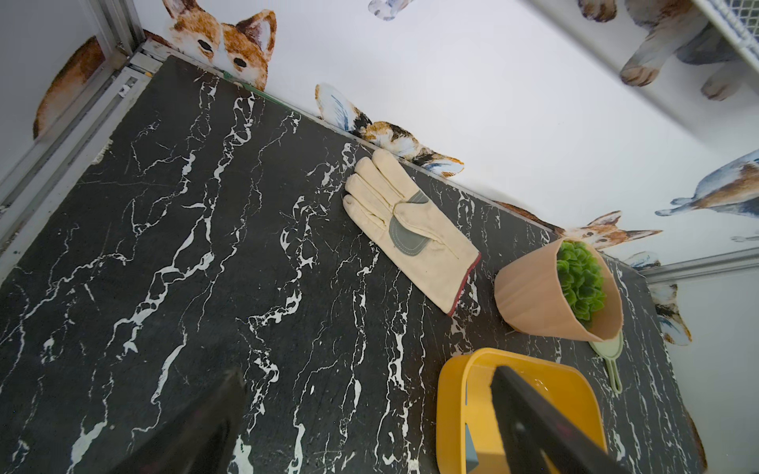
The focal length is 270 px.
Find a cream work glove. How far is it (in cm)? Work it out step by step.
Pixel: (388, 206)
Endpoints: (355, 168), (462, 287)
Span in pixels = √((462 - 355)² + (287 - 168)²) = 160 px
True span ≈ 24.2 cm
Distance from the camera = focal length · true span / span in pixels = 270 · 24.2 / 160 = 40.8 cm
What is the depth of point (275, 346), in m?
0.296
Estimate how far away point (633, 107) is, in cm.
35.8
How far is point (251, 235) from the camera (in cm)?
32.4
